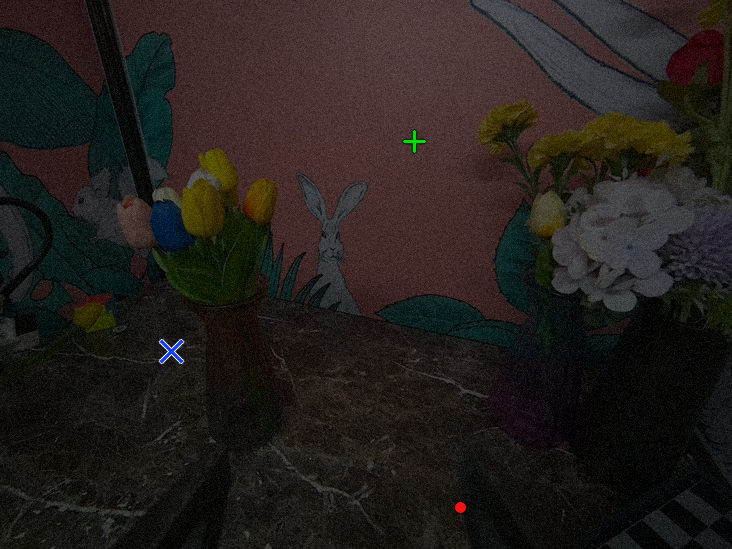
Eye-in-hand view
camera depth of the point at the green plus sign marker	59.9 cm.
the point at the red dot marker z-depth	36.4 cm.
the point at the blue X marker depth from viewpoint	57.2 cm.
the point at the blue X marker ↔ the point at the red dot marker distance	54.8 cm.
